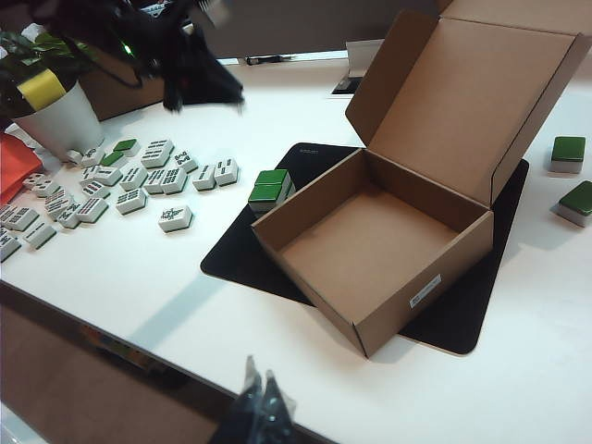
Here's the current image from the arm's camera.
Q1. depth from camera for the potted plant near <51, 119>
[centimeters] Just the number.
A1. 85.7

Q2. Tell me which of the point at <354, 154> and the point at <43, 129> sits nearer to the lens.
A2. point at <354, 154>

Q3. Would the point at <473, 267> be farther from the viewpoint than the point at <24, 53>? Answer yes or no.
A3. No.

